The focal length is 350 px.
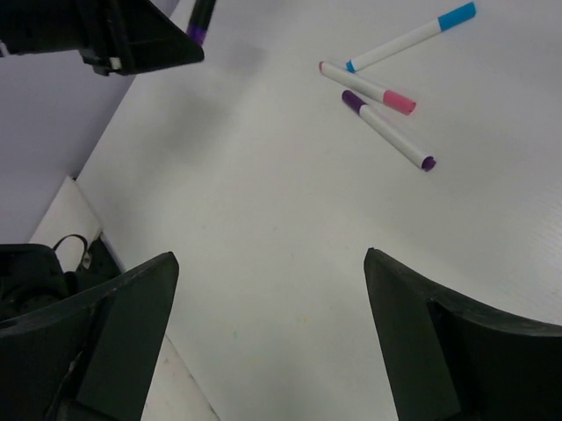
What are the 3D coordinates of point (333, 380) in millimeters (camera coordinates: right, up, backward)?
(44, -145, -300)

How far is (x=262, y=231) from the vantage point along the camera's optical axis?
0.379 m

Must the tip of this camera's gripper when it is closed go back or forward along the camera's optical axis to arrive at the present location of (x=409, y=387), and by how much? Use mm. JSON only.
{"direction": "back", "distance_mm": 50}

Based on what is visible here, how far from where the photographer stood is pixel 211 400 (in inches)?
14.31

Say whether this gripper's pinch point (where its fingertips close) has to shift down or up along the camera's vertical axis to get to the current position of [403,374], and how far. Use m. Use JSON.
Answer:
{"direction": "down", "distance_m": 0.030}

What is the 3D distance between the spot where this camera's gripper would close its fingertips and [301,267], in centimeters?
19.8

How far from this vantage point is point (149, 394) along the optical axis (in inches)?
16.07

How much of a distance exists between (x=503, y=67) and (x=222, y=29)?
1.234 feet

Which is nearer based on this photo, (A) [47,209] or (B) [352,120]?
(B) [352,120]

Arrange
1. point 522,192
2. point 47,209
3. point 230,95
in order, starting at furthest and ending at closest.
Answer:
point 47,209, point 230,95, point 522,192

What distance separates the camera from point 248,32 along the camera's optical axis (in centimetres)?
46.9

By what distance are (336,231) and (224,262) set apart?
0.142m

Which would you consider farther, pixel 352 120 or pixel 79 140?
pixel 79 140

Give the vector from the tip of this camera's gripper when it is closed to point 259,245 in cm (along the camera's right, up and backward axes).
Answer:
(-2.0, -1.6, -22.7)

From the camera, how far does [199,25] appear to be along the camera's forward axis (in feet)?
1.057

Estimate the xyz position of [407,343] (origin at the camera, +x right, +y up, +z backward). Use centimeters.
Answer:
(3.6, -3.8, -10.0)

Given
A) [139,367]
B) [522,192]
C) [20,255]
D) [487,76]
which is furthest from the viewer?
[20,255]

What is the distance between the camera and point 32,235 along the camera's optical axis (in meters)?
0.669

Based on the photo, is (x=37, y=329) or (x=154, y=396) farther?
(x=154, y=396)

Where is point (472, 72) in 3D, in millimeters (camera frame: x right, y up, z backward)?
(164, 122, -297)

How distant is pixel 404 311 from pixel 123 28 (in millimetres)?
297

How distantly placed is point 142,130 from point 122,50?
0.289 meters

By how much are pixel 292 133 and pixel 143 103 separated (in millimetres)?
317

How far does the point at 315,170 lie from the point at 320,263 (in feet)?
0.316

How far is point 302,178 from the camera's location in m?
0.366

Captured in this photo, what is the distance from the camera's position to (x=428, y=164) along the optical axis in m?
0.295

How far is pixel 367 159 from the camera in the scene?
1.086 ft
